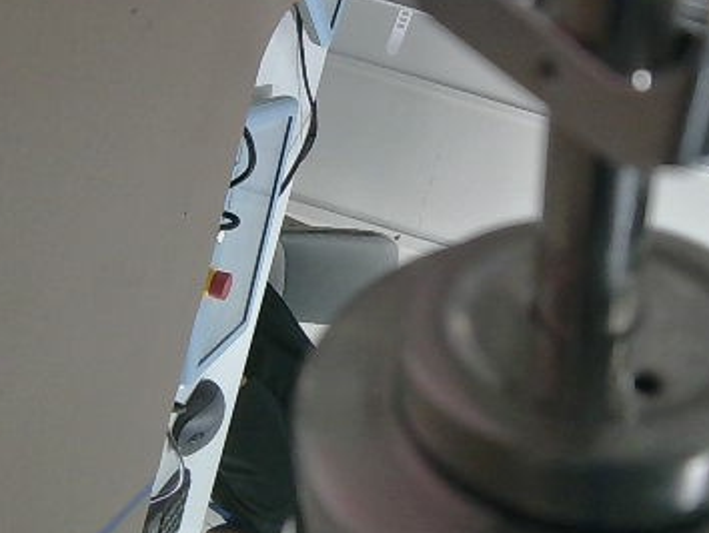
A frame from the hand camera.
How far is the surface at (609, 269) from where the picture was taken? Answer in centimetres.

Somewhere near 12.5 centimetres.

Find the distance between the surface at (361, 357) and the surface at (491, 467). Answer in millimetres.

Roughly 33 millimetres in a straight line.

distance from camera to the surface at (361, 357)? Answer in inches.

The camera is 5.9 inches from the surface at (361, 357).

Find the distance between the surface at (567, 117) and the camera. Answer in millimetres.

116 millimetres from the camera.

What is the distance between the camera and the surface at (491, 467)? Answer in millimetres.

125 millimetres, roughly.

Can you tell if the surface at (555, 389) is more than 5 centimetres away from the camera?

Yes.

